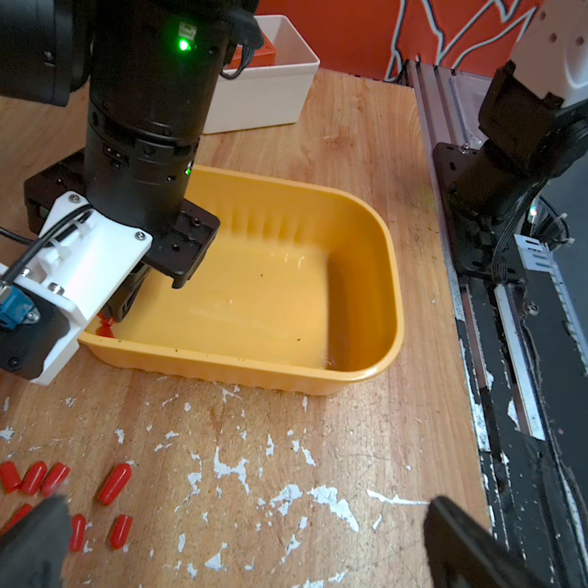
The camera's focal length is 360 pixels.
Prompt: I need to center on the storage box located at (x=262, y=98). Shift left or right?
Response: right

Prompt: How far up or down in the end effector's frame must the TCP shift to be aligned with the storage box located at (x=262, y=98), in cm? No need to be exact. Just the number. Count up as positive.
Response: 10

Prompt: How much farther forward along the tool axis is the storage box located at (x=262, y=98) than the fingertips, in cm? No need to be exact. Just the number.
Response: 41

